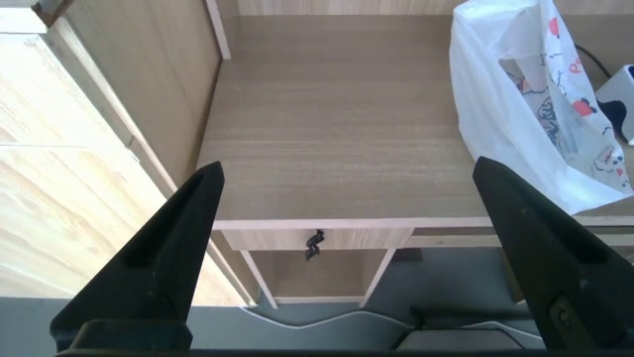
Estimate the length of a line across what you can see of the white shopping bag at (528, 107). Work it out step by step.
Real size ≈ 20.9 cm
Endpoints: (464, 137), (588, 80)
Size in pixels = sqrt((588 - 464)^2 + (137 - 80)^2) = 136 px
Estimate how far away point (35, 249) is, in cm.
61.2
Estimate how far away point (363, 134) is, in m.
0.504
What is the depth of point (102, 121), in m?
0.304
